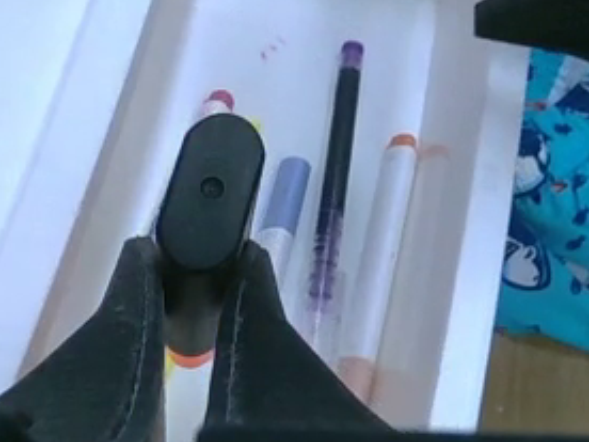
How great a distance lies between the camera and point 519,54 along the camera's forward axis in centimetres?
28.9

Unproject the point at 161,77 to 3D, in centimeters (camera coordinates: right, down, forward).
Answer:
(-5.3, -5.7, 32.6)

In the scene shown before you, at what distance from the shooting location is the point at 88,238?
296 millimetres

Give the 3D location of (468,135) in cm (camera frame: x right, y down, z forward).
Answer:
(5.8, -2.9, 28.5)

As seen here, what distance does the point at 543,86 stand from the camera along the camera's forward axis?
1.786ft

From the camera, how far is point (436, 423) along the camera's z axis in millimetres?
237

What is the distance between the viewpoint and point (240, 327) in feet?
0.339

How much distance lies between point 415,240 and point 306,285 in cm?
4.2

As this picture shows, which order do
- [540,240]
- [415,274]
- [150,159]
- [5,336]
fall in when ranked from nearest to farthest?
1. [5,336]
2. [415,274]
3. [150,159]
4. [540,240]

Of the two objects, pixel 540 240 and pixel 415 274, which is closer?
pixel 415 274

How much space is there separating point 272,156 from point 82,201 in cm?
12.0

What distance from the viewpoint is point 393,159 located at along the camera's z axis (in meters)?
0.328

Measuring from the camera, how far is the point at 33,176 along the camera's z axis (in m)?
0.212

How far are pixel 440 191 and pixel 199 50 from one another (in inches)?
4.48

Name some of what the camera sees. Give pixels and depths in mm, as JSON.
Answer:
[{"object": "black cap", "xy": [208, 188], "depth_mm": 117}]

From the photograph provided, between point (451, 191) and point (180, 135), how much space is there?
104mm

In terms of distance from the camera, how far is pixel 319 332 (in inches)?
11.77

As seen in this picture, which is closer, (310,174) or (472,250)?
(472,250)
